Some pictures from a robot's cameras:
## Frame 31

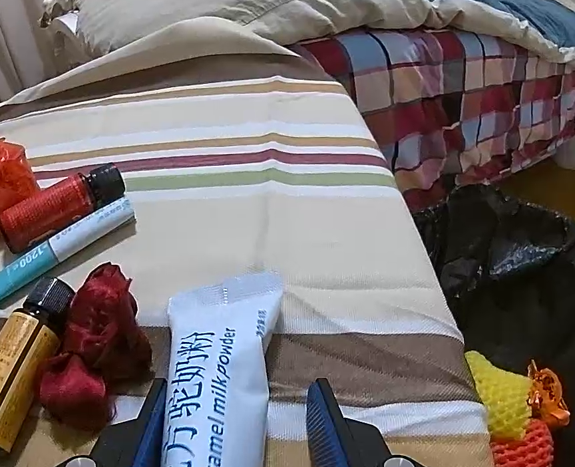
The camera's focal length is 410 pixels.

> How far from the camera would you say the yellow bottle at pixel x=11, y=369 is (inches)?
4.3 inches.
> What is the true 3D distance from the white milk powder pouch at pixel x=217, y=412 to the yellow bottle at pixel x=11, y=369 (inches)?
3.2 inches.
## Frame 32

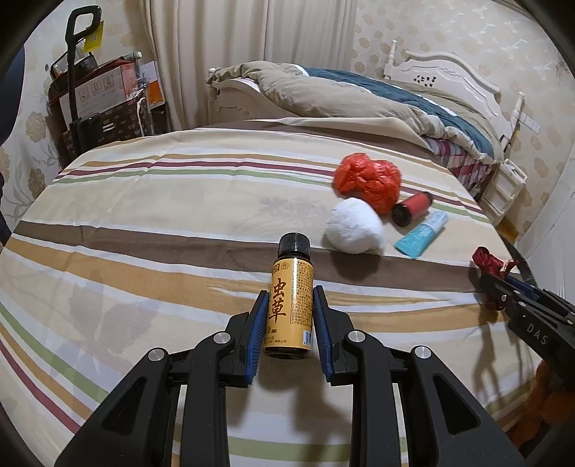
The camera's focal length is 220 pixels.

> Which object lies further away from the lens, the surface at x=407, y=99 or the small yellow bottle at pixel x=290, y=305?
The surface at x=407, y=99.
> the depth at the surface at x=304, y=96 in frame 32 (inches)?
18.9 inches.
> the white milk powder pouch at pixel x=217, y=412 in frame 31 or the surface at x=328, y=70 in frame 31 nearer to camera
The white milk powder pouch at pixel x=217, y=412 in frame 31.
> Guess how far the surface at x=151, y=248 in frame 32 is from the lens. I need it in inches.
6.1 inches.
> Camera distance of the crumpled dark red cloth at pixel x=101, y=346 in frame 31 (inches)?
4.7 inches.
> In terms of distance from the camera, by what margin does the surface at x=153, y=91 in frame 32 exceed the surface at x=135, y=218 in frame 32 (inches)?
33.6 inches.
